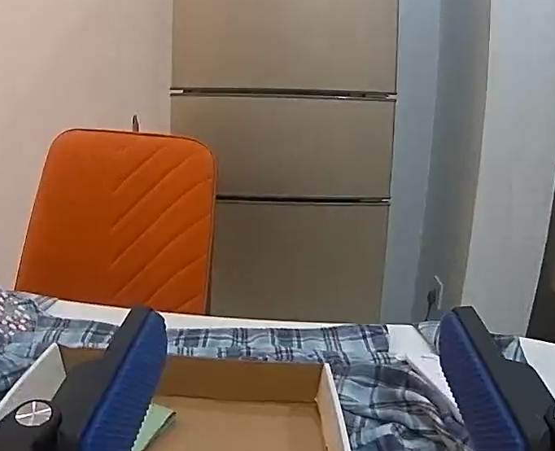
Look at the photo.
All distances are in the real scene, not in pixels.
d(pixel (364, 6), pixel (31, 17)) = 123 centimeters
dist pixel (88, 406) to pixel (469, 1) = 146 centimeters
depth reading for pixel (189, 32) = 107 centimeters
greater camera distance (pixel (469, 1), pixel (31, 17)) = pixel (31, 17)
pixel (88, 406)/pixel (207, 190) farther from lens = pixel (207, 190)
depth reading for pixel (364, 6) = 104 centimeters
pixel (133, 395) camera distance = 9 centimeters
